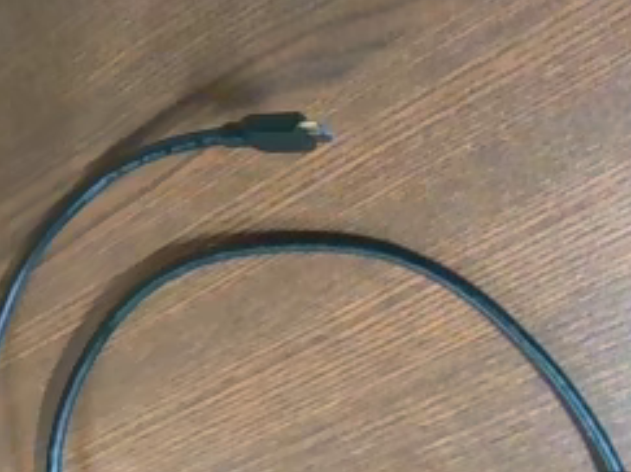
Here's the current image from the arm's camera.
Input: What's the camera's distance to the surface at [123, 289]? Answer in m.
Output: 0.302m
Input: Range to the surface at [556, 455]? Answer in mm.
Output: 288mm
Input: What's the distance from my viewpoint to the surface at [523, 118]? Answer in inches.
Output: 10.9in
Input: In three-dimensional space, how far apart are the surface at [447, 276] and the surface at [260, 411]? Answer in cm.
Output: 8.0cm
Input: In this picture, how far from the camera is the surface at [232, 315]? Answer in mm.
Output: 298mm
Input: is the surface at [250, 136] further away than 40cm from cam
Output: No
